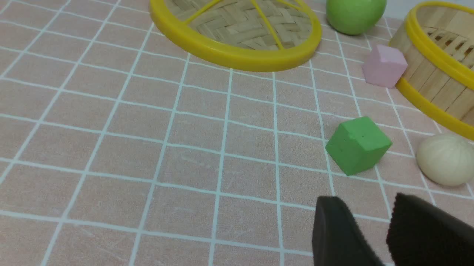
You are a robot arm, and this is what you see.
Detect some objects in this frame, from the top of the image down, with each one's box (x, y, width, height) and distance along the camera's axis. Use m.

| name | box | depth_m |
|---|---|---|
| yellow rimmed woven basket | [150, 0, 172, 72] | 0.372 |
| yellow rimmed woven basket | [390, 1, 84, 139] | 0.491 |
| pink cube | [362, 44, 46, 44] | 0.389 |
| green cube | [326, 116, 66, 59] | 0.279 |
| white garlic bulb | [416, 133, 58, 53] | 0.300 |

